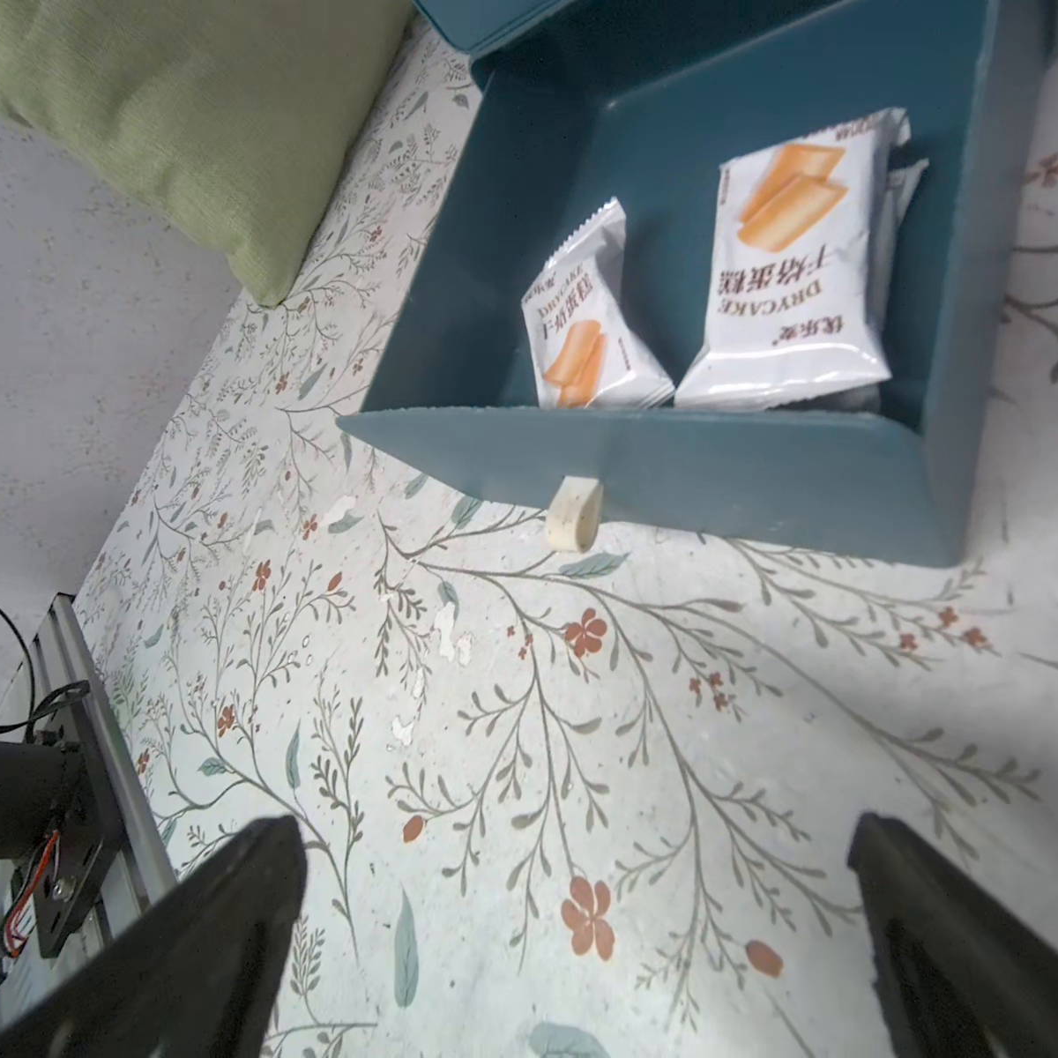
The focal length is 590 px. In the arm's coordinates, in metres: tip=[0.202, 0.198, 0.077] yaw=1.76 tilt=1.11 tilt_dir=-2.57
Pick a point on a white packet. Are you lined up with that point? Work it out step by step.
White packet: at (597, 368)
Where the gripper would land if lowered straight down: (750, 868)
Error right in the image ≈ -0.025 m
Error up in the image ≈ 0.143 m
Image right, in the arm's axes = (cos(yaw), sin(yaw)) = (cos(1.76), sin(1.76)) = (-0.188, 0.982)
Image up, in the arm's axes = (-sin(yaw), cos(yaw)) = (-0.982, -0.188)
Move = error right * image right + error up * image up = -0.025 * (-0.188, 0.982) + 0.143 * (-0.982, -0.188) = (-0.136, -0.051) m
New position = tip + move = (0.202, 0.198) + (-0.136, -0.051) = (0.066, 0.147) m
Distance to move = sqrt((-0.136)^2 + (-0.051)^2) = 0.145 m
Lined up (within 0.02 m)? 0.145 >= 0.02, so no
